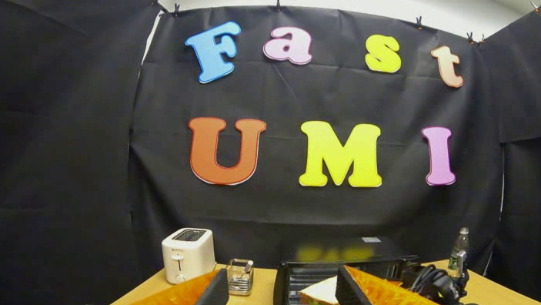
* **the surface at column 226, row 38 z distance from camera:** 105.6 centimeters
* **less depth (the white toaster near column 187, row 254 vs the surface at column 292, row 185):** the white toaster near column 187, row 254
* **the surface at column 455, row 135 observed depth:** 91.0 centimeters
